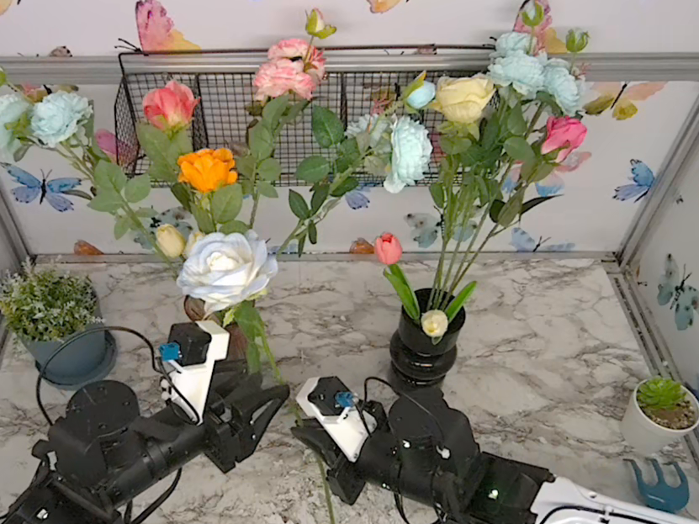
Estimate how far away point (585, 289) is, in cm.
118.7
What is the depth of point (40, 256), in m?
1.265
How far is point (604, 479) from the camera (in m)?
0.937
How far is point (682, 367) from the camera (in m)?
1.123
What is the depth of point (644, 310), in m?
1.211
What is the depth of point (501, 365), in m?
1.077
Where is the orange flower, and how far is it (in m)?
(205, 170), 0.814 m
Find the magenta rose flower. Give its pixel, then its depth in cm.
(563, 134), 78.2 cm
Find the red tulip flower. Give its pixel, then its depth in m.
(389, 249), 0.823 m
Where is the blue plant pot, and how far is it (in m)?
(70, 367), 1.017 m
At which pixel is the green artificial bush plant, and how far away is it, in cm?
(44, 304), 93.3 cm
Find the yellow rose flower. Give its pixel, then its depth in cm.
(461, 101), 78.5 cm
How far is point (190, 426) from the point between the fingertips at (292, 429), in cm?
18.3
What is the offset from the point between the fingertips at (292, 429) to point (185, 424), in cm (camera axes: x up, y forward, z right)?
3.2, -15.4, -9.9
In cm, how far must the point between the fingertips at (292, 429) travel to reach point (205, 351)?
21.7
